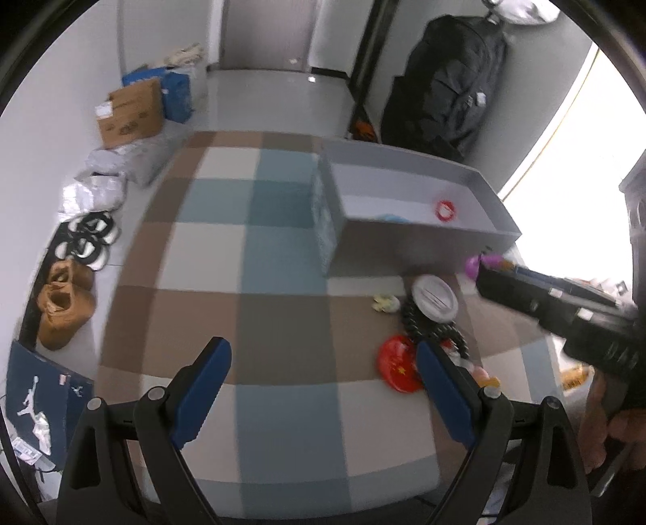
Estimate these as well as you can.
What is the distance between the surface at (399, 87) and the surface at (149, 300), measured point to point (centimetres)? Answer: Approximately 66.6 centimetres
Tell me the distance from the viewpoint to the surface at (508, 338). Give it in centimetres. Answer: Approximately 18.6 centimetres
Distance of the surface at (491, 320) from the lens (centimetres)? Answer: Approximately 19.4 centimetres
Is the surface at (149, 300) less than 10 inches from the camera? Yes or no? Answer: Yes
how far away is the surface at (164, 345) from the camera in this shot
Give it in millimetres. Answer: Approximately 134 millimetres
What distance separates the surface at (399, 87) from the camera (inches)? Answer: Approximately 18.5 inches
